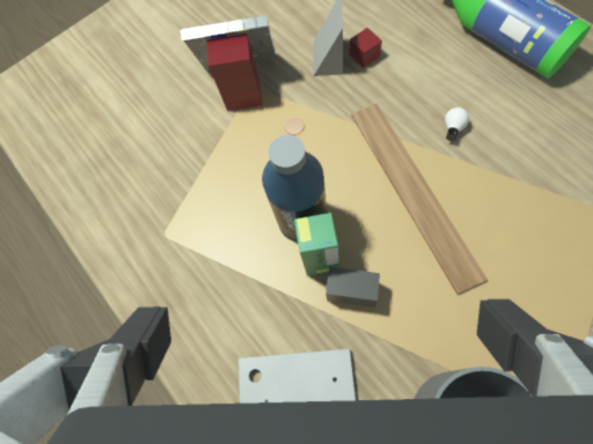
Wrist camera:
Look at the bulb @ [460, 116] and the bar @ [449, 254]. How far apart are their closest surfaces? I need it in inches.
2
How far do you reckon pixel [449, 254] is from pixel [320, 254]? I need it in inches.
6
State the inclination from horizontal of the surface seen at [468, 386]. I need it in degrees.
1
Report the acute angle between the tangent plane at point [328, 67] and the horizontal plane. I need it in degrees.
90
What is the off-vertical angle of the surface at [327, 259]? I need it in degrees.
0
